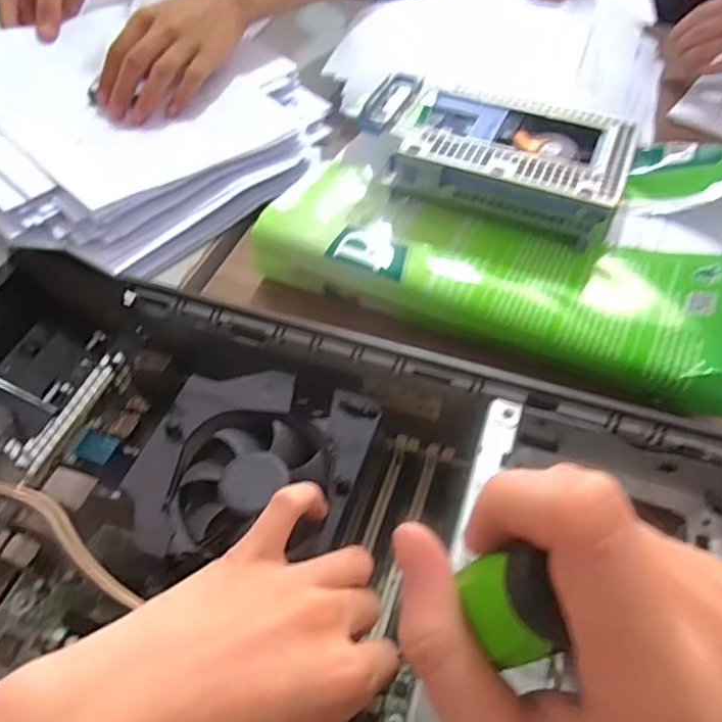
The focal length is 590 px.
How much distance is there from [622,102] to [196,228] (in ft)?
1.476

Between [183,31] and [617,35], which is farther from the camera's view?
[617,35]

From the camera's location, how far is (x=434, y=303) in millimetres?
412

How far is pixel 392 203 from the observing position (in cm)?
46.1

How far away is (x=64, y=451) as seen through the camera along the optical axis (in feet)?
1.124

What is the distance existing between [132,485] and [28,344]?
0.319 ft

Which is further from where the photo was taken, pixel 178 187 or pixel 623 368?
pixel 178 187

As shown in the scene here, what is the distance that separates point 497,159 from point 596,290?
0.115 metres

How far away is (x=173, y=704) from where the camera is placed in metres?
0.185

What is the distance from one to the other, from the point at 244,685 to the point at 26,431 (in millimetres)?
163

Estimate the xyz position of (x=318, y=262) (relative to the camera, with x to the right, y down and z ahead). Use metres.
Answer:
(-0.032, -0.072, 0.434)

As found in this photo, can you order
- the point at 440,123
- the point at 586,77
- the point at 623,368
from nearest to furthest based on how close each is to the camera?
the point at 623,368, the point at 440,123, the point at 586,77

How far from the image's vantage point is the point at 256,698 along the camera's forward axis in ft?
0.637

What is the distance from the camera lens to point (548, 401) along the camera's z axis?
0.984 feet

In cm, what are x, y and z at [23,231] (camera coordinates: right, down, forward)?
(-27.0, -10.4, 46.9)

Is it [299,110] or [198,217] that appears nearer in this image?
[198,217]

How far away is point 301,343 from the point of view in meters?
0.331

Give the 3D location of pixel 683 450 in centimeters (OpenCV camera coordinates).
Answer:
(15.7, 4.4, 28.9)

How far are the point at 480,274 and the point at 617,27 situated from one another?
46.4cm

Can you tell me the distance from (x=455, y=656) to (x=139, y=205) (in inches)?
17.64

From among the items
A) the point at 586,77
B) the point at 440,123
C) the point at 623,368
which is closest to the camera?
the point at 623,368

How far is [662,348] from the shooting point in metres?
0.370

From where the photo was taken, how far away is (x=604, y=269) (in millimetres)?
412
